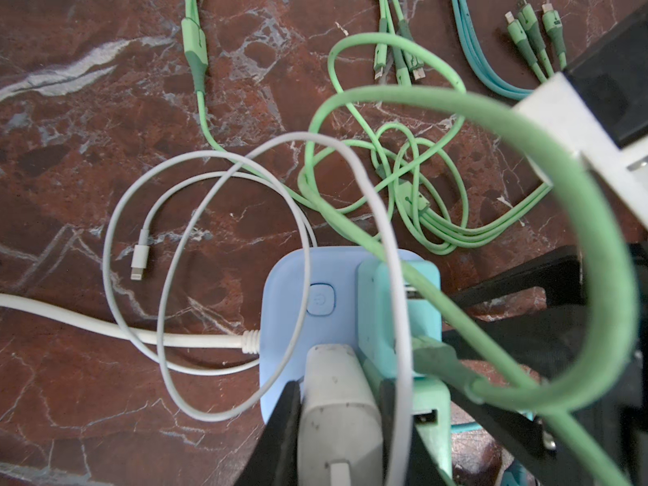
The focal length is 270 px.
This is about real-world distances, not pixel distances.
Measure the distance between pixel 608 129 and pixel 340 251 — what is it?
109 millimetres

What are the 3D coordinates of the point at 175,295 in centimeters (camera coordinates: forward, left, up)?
(17.2, 8.9, -3.0)

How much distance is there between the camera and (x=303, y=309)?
0.454 ft

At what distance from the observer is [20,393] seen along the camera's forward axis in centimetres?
16.4

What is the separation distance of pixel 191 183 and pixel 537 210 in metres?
0.238

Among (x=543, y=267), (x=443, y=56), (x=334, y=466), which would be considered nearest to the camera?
(x=334, y=466)

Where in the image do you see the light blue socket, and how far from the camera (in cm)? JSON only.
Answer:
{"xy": [289, 302], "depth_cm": 14.0}

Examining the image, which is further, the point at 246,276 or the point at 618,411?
the point at 246,276

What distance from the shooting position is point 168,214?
0.175 m

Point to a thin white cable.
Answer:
(186, 234)

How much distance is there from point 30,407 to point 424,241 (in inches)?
9.52

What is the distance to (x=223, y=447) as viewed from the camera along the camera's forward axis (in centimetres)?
16.6

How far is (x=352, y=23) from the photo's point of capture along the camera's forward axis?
0.624 ft

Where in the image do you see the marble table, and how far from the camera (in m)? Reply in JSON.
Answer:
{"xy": [40, 189], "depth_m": 0.173}

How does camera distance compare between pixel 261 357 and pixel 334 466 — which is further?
pixel 261 357

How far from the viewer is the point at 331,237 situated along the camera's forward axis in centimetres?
17.8

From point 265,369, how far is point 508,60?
257 millimetres

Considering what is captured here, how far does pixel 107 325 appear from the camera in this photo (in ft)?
0.546

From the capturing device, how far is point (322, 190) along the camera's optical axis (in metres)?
0.180

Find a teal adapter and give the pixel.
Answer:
(379, 316)

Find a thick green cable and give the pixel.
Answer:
[605,235]

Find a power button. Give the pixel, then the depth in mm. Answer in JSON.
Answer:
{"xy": [321, 298], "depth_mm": 139}

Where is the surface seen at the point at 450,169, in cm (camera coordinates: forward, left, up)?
(18.0, -8.7, 4.7)
